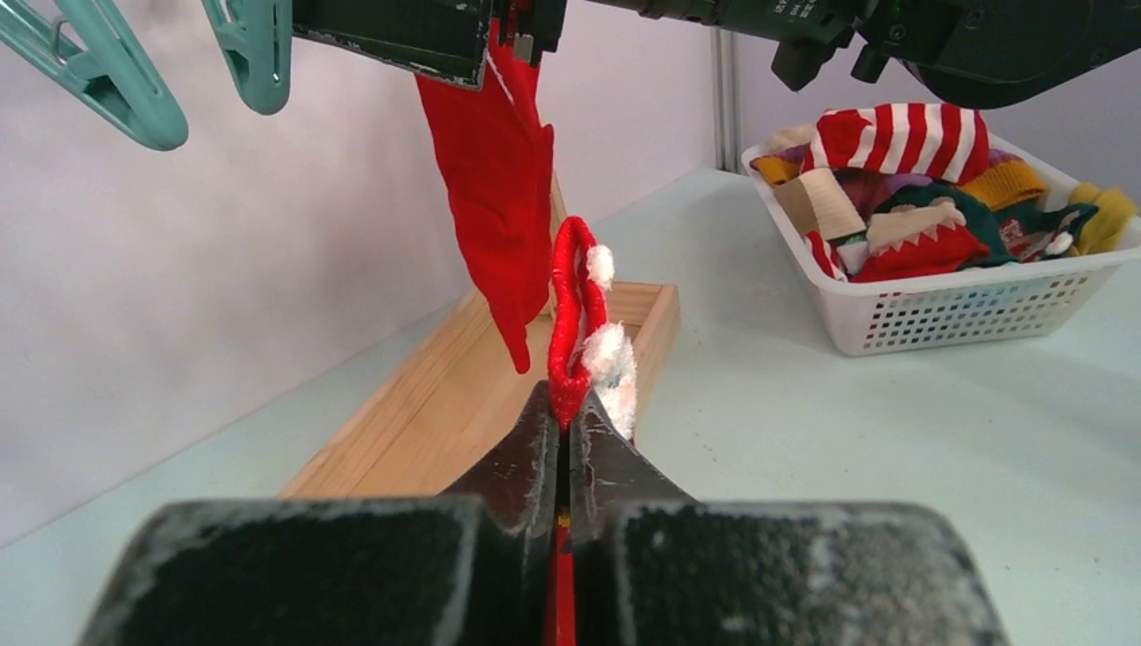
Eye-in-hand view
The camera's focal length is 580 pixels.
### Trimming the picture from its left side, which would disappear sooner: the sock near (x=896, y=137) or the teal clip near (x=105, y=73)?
the teal clip

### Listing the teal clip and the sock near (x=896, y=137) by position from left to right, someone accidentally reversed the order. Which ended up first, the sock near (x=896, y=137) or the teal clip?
the sock

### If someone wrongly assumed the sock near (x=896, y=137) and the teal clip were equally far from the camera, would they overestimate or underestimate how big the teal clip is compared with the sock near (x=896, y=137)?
overestimate

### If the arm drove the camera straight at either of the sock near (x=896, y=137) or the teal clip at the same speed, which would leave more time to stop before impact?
the sock

